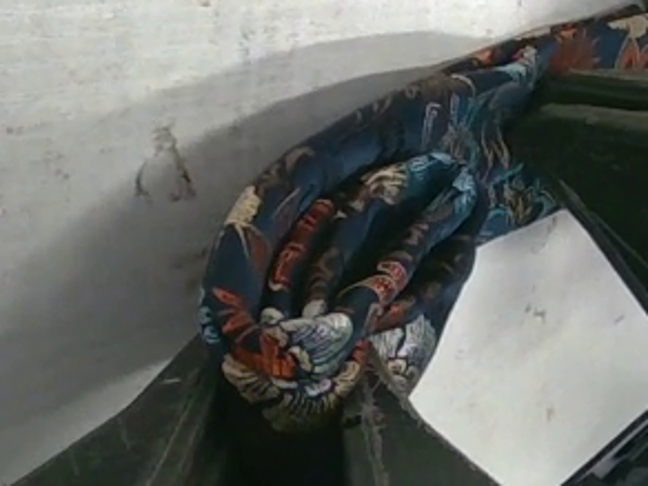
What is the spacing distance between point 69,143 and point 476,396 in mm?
161

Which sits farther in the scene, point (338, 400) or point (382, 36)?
point (382, 36)

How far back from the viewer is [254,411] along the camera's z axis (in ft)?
0.355

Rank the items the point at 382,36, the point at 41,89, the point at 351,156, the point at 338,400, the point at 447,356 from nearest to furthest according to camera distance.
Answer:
the point at 338,400 < the point at 41,89 < the point at 351,156 < the point at 382,36 < the point at 447,356

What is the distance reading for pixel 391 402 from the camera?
0.111m

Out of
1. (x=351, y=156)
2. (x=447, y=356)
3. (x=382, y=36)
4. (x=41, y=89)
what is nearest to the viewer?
(x=41, y=89)

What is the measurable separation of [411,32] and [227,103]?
0.173 ft

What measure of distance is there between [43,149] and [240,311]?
0.125ft

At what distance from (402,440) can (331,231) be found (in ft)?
0.177

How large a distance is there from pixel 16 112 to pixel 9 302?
0.091 feet

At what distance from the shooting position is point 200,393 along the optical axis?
0.374 feet

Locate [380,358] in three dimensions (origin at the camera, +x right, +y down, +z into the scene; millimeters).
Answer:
(8, 16, 130)

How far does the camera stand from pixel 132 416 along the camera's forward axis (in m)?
0.105

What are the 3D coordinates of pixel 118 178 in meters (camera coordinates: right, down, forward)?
(-0.032, -0.010, 0.148)

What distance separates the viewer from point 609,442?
0.367 meters

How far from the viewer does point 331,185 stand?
156mm

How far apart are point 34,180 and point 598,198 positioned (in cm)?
12.8

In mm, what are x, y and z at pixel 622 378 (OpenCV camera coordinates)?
(112, 51, 360)

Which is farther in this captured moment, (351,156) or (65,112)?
(351,156)

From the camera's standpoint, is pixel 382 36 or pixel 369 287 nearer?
pixel 369 287

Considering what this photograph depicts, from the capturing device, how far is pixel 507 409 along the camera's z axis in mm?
286

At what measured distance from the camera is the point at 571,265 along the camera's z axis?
0.293 metres

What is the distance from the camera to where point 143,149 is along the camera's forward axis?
0.150m
